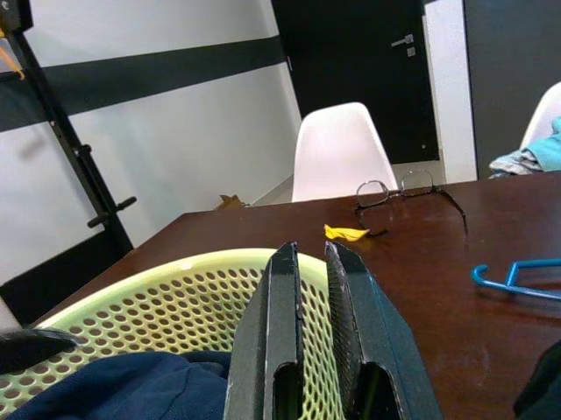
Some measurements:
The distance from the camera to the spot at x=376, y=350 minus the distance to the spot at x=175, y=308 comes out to -27cm.
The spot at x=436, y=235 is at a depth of 42cm.
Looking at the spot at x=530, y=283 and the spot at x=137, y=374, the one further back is the spot at x=530, y=283.
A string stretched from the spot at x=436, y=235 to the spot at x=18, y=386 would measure 43cm.
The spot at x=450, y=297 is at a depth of 31cm.
